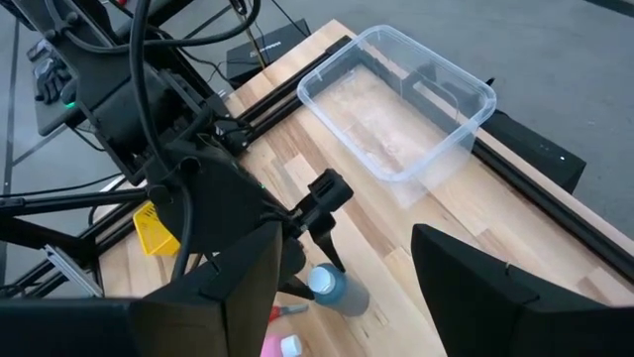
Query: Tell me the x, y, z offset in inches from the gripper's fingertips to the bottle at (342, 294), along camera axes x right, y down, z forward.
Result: (0.7, 4.4, 10.3)
